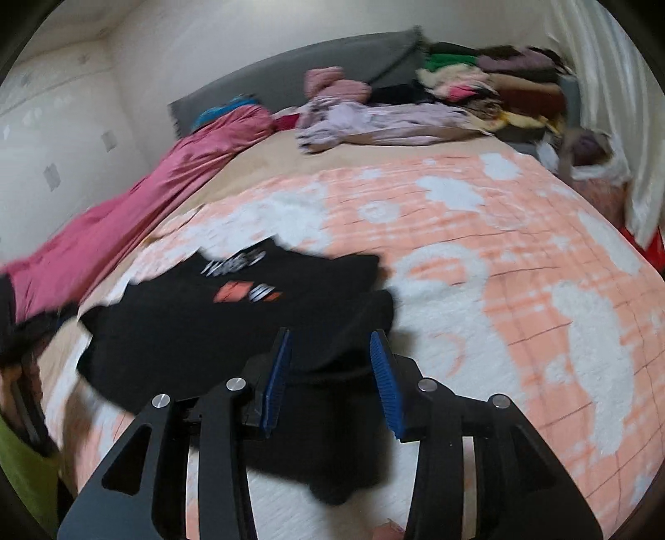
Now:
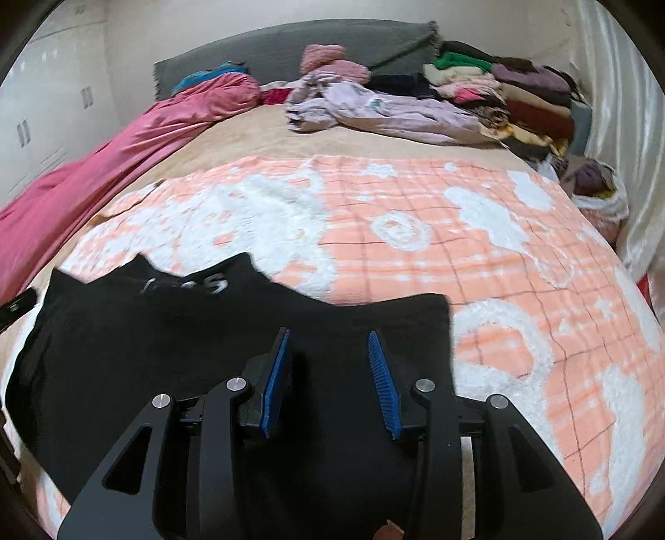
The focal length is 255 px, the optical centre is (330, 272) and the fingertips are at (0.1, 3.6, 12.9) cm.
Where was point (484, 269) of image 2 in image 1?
[437, 225]
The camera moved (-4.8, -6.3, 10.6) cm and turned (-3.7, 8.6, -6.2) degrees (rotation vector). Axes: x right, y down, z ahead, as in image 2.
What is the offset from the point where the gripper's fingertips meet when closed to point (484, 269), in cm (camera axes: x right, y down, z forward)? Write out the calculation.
Match in image 1: (437, 225)
Lens distortion: too large to triangulate
Estimated depth ≈ 20.6 cm
Right of the camera ≈ 14.3 cm
Down from the camera ≈ -0.3 cm
Offset = (right, down, depth) - fingertips = (14.3, -0.3, 20.6) - (0.1, 3.6, 12.9) = (14.2, -3.9, 7.7) cm
Between the fingers? no
